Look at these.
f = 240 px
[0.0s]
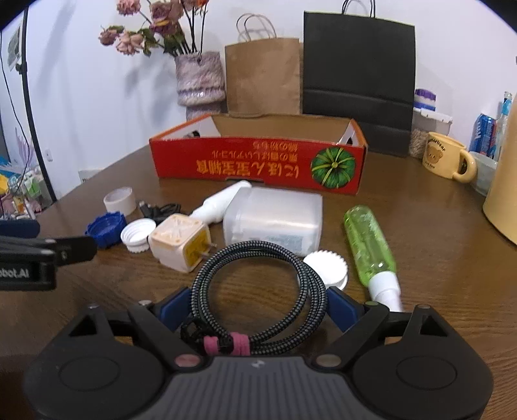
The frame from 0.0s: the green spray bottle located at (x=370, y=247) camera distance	18 cm
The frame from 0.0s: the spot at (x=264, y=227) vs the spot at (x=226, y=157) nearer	the spot at (x=264, y=227)
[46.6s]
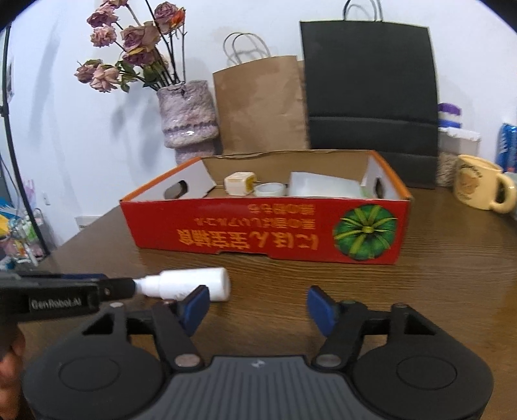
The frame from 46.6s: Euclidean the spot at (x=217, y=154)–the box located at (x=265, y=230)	42 cm
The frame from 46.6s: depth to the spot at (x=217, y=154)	58 cm
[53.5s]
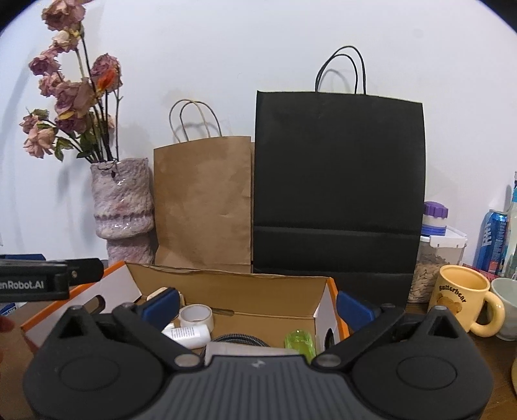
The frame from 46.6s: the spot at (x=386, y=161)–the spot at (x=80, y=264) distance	54 cm
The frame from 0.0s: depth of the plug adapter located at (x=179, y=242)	19 cm
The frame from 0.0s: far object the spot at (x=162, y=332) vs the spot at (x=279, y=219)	the spot at (x=279, y=219)
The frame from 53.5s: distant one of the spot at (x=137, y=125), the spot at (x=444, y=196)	the spot at (x=137, y=125)
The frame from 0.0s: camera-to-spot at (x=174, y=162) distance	35 cm
